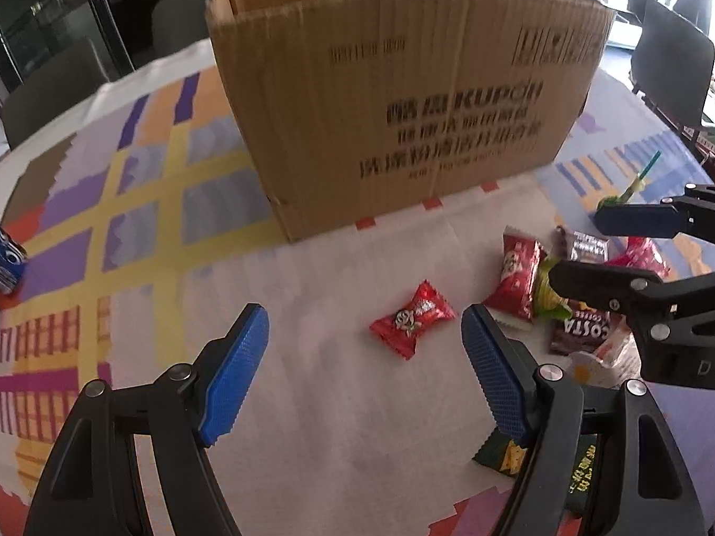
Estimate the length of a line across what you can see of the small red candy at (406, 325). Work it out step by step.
Actual size ≈ 4.2 cm
Edge pixels: (386, 345), (440, 294)
Size in the image = √((440 − 386)² + (345 − 294)²) = 74 px
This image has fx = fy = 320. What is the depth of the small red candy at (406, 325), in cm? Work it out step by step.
Distance = focal length × actual size / size in the image = 320 × 4.2 / 74 = 18.2 cm
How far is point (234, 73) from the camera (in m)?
0.10
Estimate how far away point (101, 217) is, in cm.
23.9
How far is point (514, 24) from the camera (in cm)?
12.0
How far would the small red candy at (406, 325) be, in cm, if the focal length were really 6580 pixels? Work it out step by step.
Distance = focal length × actual size / size in the image = 6580 × 4.2 / 74 = 373.5 cm
